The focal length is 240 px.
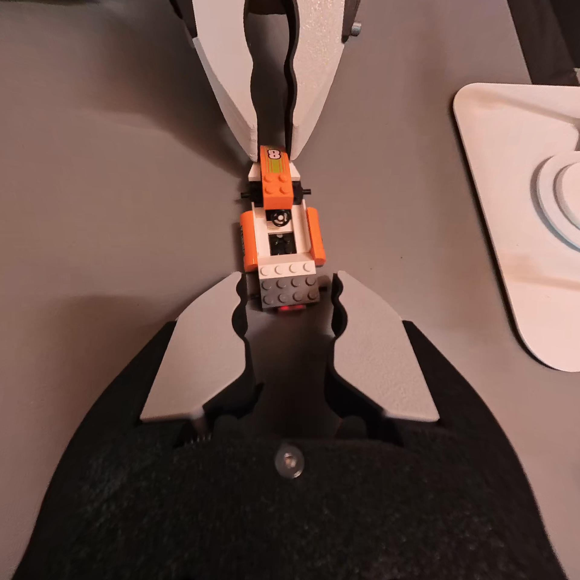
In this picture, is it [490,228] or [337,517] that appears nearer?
[337,517]

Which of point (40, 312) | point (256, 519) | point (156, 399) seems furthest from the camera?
point (40, 312)

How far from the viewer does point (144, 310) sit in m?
0.138

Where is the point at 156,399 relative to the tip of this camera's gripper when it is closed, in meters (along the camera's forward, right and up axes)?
(-0.079, -0.036, -0.038)

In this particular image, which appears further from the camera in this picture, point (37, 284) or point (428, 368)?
point (37, 284)

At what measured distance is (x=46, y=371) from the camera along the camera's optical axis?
0.411ft

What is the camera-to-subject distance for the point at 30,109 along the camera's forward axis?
0.160 meters

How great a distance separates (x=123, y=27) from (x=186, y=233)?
17.7cm

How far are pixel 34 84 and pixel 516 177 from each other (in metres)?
0.346

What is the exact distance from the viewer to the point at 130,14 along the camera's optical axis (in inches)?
7.36

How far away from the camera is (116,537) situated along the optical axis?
0.132 feet

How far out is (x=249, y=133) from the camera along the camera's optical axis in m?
0.132

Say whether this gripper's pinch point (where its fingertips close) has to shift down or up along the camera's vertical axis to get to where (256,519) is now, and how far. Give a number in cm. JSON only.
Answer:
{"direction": "down", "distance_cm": 4.8}

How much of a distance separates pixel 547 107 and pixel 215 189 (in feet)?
0.917

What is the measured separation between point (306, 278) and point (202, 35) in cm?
12.0

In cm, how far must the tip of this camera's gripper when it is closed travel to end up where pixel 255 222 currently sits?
3.8

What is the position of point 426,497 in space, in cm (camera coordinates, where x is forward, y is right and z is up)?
(4.5, 2.5, -3.8)

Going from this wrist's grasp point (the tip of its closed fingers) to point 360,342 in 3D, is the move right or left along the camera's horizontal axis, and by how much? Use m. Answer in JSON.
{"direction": "right", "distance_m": 0.024}

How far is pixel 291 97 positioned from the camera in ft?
0.419

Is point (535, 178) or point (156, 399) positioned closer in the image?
point (156, 399)

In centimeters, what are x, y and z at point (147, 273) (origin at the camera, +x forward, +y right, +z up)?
(14.2, -8.4, 0.9)

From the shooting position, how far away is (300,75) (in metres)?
0.120

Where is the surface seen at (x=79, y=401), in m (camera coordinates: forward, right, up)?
(0.124, -0.107, -0.056)

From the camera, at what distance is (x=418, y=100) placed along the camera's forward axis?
0.641 ft

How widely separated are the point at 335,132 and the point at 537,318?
185 mm

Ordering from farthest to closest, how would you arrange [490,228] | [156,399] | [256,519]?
1. [490,228]
2. [156,399]
3. [256,519]
